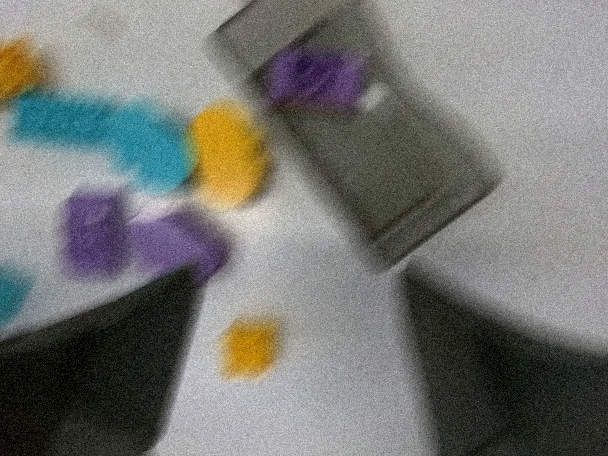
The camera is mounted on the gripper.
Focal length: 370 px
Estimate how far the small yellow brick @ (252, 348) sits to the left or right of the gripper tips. left 3.5 cm
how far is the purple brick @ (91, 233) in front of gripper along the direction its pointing 7.4 cm
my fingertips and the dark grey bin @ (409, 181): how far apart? 14.5 cm
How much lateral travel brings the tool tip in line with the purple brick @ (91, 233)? left 14.4 cm
